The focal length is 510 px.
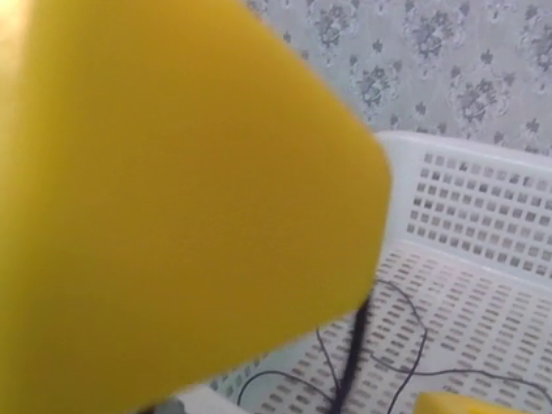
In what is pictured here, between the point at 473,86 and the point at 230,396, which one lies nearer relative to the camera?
the point at 230,396

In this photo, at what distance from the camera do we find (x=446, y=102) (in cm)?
59.4

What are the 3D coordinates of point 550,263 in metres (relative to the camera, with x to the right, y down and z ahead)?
(0.226, 0.047, 0.445)

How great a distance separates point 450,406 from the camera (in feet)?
0.277

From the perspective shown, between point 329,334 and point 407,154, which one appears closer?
point 329,334

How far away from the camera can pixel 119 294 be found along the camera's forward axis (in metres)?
0.029

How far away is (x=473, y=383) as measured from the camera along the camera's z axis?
0.367 meters

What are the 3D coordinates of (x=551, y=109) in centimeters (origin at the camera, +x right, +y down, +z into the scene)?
(27.7, -9.8, 54.9)

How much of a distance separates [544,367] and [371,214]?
398 mm

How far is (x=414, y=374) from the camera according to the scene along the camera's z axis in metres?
0.370

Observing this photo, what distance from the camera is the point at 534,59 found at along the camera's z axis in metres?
0.535

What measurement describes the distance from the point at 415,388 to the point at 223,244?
1.198ft

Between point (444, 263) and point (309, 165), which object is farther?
point (444, 263)

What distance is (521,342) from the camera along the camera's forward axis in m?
0.400

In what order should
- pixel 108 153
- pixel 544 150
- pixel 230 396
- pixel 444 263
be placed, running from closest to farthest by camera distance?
pixel 108 153 < pixel 230 396 < pixel 444 263 < pixel 544 150

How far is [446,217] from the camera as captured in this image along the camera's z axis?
0.483 m

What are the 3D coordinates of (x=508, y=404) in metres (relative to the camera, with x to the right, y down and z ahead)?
(0.155, 0.133, 0.352)

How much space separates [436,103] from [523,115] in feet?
0.291

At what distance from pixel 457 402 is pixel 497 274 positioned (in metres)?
0.413

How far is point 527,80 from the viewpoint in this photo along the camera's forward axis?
0.546m

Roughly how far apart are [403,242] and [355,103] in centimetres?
21.5

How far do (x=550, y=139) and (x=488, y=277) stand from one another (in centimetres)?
19.1

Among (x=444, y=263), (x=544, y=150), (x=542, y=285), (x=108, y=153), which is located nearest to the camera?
(x=108, y=153)
